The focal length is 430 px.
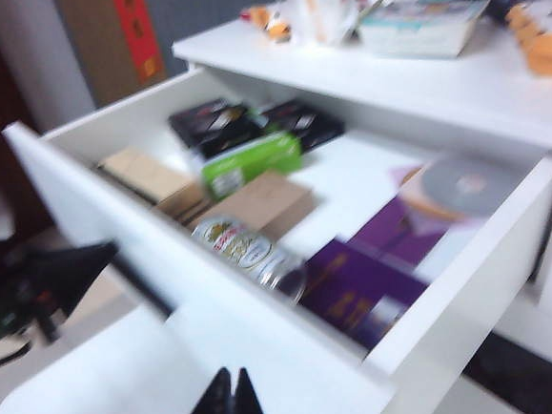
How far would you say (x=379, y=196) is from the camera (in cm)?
54.4

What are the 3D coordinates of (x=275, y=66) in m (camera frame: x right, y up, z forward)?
(-0.001, 0.182, 0.562)

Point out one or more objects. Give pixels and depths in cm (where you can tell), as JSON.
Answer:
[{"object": "green box", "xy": [248, 163], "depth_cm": 57.3}, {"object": "disc", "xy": [461, 181]}, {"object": "drawer", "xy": [246, 327], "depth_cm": 30.8}]

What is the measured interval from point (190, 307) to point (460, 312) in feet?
0.714

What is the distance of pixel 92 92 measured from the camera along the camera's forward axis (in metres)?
2.076

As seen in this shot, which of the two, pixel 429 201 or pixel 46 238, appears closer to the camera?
pixel 429 201

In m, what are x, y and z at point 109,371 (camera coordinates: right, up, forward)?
(-0.233, -0.230, 0.607)

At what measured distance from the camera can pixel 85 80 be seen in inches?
80.27

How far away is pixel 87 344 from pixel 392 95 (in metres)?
0.551

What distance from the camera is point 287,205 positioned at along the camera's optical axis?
51.4cm

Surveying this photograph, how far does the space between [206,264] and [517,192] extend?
26.1cm

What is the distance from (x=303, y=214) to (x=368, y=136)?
19.9cm

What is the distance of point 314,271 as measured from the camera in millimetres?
461

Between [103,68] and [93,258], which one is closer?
[93,258]

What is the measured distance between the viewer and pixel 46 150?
1.618 ft

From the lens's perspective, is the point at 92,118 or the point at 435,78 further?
the point at 92,118

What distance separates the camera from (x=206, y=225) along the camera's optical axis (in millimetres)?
447

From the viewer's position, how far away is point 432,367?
1.055ft
